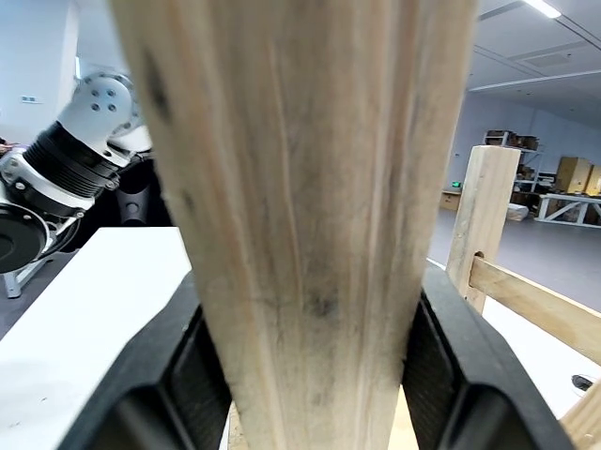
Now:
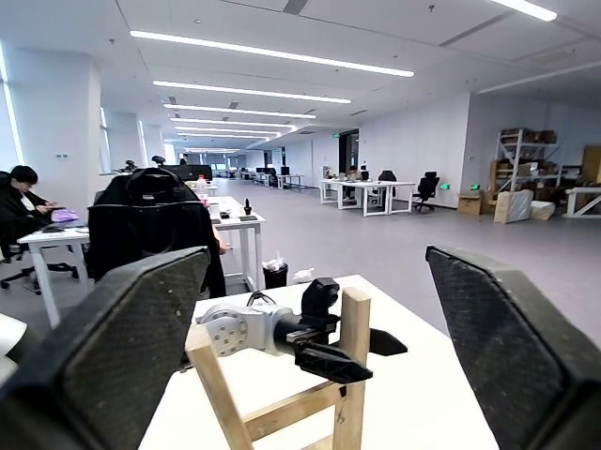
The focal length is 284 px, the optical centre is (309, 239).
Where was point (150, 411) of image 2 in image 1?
on the gripper
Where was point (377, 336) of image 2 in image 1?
moved
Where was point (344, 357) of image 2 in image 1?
moved
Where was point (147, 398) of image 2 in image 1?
on the gripper
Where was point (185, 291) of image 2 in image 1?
on the gripper
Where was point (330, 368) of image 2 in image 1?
moved
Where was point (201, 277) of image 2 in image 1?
on the gripper
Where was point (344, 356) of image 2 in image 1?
moved
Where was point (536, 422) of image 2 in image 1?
on the gripper
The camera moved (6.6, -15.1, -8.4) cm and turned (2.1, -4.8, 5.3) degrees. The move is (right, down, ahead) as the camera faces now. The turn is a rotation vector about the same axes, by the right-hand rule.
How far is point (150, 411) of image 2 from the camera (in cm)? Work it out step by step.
In image 1: it moves with the camera, so can't triangulate
Depth ≈ 7.2 cm
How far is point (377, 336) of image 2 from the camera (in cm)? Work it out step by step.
In image 1: it moved, so can't triangulate
Depth ≈ 34.3 cm
